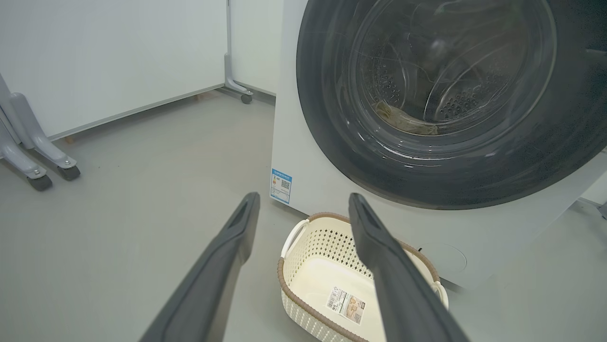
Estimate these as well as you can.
**I'm wondering how far the white washing machine at (x=293, y=143) is from the crumpled cream garment at (x=408, y=121). In centimetres, please. Tell me briefly.**
About 26.6 cm apart.

**Is the crumpled cream garment at (x=408, y=121) or the surface at (x=62, y=216) the nearer one? Answer in a sentence.**
The crumpled cream garment at (x=408, y=121) is nearer.

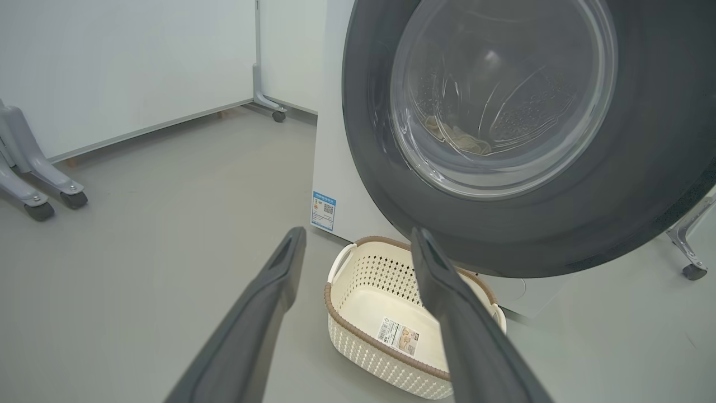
**I'm wondering how far the surface at (x=401, y=313) is from the basket at (x=363, y=291). In centimetres, please. Tell me briefly.**
About 9.6 cm apart.

**Is the surface at (x=326, y=94) or the basket at (x=363, y=291) the nearer one? Answer in a sentence.**
The surface at (x=326, y=94) is nearer.

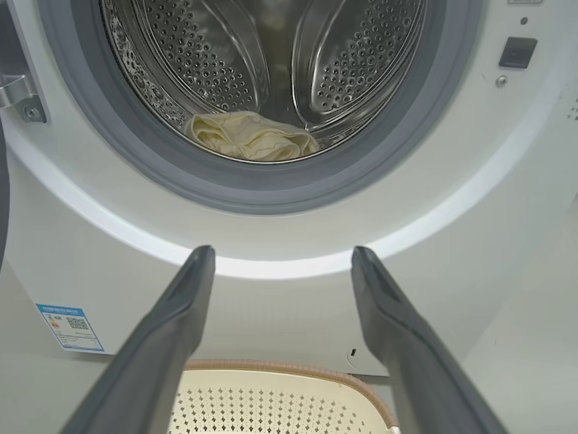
**I'm wondering how far the clothes at (x=250, y=136) is from the grey gasket at (x=269, y=190). In centimetres, please. Tell me briefly.**
About 14.1 cm apart.

**Is the clothes at (x=250, y=136) or the grey gasket at (x=269, y=190) the nearer one? Answer in a sentence.**
The grey gasket is nearer.

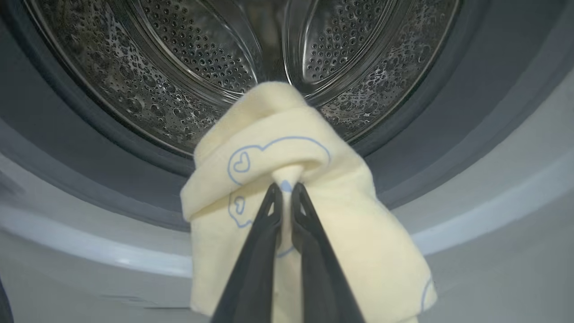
**I'm wondering how far the surface at (x=517, y=119) is from the surface at (x=109, y=109). In centimetres, please. Tell me briefly.**
About 30.2 cm apart.

**Is the surface at (x=54, y=45) or the surface at (x=79, y=98) the nearer one? Answer in a sentence.**
The surface at (x=54, y=45) is nearer.

